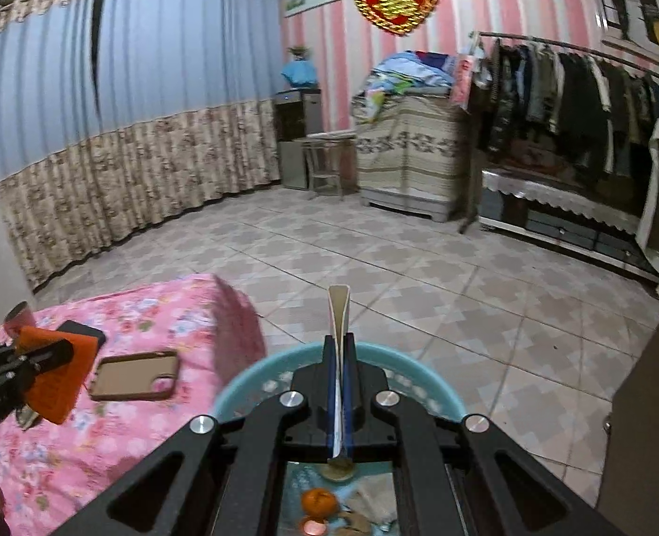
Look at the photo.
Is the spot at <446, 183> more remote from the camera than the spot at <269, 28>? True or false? False.
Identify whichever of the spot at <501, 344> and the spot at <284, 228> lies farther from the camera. The spot at <284, 228>.
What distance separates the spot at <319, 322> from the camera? 1.11 m.
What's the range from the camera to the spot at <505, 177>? 1.51 m.
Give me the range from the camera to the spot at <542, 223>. 1.45 m.
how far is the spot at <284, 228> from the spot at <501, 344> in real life 1.53 m.
